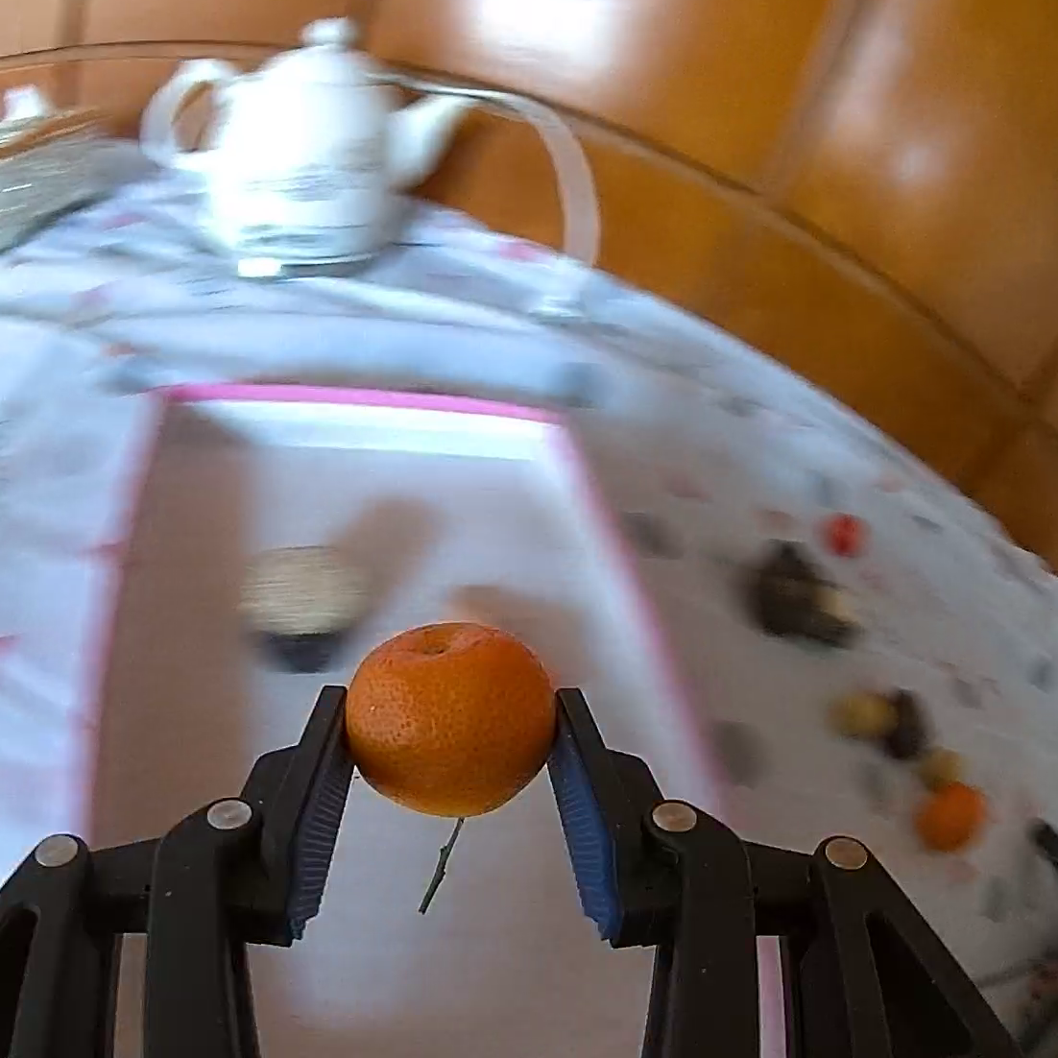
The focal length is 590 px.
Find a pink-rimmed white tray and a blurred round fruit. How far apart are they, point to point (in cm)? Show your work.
Pink-rimmed white tray: at (185, 647), depth ≈ 18.7 cm
Blurred round fruit: at (305, 594), depth ≈ 18.3 cm
Offset across the image ≈ 4.9 cm
Depth offset = 18.7 - 18.3 = 0.4 cm
Total distance = √(offset across the image² + depth offset²) = √(4.9² + 0.4²) = 4.9 cm
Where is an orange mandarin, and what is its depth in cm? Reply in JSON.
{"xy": [451, 719], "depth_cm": 9.5}
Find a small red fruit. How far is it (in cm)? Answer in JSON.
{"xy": [845, 534], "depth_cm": 34.4}
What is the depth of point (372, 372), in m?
0.324
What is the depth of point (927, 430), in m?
0.464
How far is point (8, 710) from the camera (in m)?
0.152
